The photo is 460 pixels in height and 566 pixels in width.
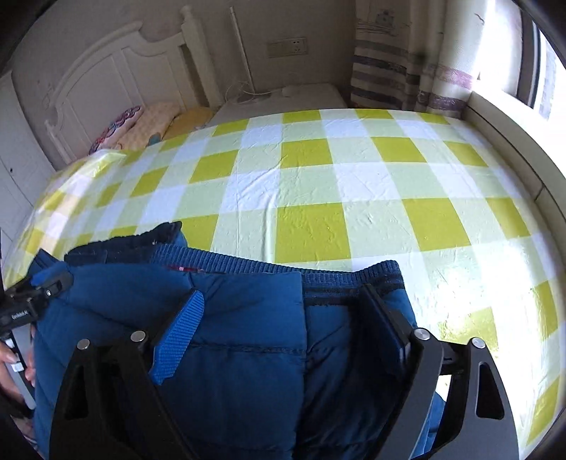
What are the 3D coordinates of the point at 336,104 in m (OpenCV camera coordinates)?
(0.179, -0.455, 0.658)

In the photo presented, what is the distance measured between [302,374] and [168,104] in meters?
1.182

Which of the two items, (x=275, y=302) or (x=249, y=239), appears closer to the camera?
(x=275, y=302)

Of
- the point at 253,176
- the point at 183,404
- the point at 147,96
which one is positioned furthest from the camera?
the point at 147,96

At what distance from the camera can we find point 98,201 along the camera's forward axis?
0.929 feet

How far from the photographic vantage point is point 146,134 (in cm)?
70.3

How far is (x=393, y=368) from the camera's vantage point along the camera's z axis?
64 mm

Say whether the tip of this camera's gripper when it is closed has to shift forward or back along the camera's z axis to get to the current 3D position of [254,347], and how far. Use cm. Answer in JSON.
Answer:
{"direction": "back", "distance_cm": 2.4}

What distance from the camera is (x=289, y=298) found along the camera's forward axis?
11.8 centimetres

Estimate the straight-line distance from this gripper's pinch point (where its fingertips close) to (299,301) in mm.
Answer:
13

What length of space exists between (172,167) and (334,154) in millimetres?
225

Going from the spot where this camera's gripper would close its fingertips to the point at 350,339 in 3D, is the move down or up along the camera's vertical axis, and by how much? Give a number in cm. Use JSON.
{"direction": "down", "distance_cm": 2.2}

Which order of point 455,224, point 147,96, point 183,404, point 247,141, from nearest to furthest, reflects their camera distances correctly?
1. point 183,404
2. point 455,224
3. point 247,141
4. point 147,96

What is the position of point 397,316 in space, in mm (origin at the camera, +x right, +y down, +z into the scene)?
(49, 36, 82)

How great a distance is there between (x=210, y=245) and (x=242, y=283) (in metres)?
0.076

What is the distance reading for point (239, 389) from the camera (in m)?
0.090

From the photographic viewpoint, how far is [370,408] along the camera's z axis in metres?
0.077

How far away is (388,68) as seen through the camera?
479 millimetres

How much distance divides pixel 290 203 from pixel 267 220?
27 mm

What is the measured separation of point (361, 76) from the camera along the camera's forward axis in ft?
1.835

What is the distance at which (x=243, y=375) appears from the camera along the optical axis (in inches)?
3.73

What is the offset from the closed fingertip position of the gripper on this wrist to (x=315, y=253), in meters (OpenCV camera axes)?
(0.021, -0.022, 0.036)

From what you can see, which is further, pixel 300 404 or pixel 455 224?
pixel 455 224

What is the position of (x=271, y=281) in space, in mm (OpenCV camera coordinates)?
(-8, 27, 124)

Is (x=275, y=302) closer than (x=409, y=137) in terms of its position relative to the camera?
Yes

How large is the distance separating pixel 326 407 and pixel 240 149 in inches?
11.22

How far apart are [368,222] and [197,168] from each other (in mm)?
219
